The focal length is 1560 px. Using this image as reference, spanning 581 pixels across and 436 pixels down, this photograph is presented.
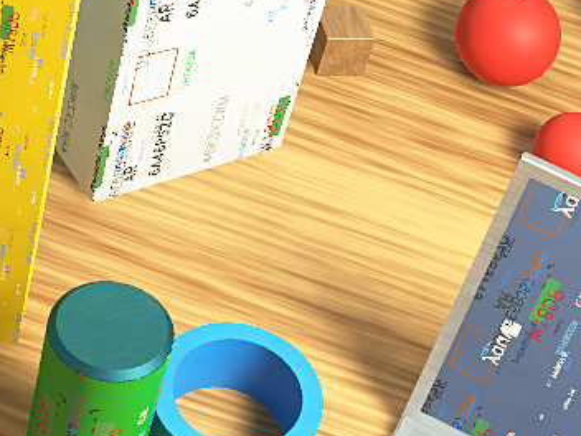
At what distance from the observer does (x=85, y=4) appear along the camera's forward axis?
0.970 metres

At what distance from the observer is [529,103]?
1215mm

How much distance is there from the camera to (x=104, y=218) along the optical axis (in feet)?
3.399

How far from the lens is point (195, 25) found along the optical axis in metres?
0.965

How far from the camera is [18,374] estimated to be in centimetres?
93.9

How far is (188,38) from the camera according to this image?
971 millimetres
